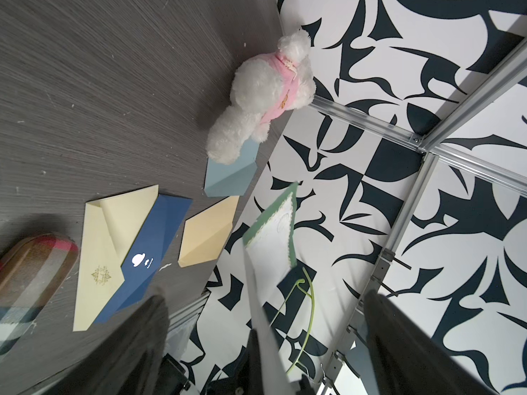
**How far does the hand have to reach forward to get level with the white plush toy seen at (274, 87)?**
27.4 cm along the approach axis.

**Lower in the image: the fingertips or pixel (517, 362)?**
Pixel (517, 362) is lower in the image.

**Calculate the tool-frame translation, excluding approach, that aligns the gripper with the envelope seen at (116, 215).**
Go 21.2 cm left and 11.6 cm down.

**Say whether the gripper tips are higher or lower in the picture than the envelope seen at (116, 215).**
The gripper tips are lower in the picture.

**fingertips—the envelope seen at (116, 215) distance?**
32.6 cm, roughly.

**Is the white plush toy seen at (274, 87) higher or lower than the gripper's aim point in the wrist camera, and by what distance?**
That's 4.1 cm up, gripper frame.

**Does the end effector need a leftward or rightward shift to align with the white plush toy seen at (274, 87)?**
The white plush toy seen at (274, 87)? right.

